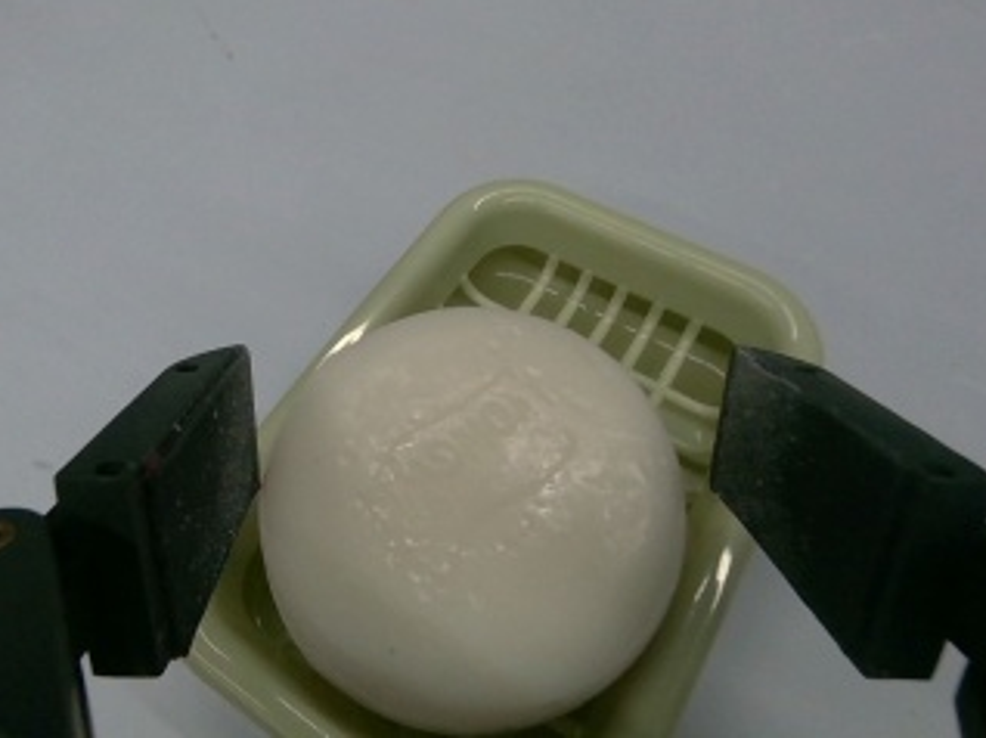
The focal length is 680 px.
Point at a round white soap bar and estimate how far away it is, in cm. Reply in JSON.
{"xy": [472, 513], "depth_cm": 9.7}
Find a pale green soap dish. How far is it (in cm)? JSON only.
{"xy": [525, 249], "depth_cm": 16.0}
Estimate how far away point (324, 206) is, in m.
0.199
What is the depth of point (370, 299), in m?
0.142
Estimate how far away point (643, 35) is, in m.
0.229
